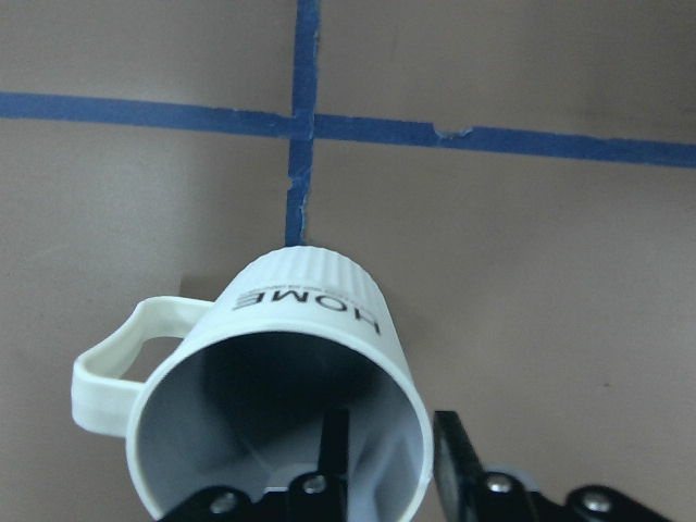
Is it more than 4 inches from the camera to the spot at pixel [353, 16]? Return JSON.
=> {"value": true}
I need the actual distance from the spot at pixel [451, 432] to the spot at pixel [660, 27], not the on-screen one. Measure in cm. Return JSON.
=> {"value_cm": 18.0}
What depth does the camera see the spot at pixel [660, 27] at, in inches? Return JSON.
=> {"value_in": 7.9}
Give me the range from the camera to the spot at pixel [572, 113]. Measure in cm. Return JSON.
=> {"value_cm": 20.9}
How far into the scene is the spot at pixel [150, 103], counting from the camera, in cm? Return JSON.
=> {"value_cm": 20.6}
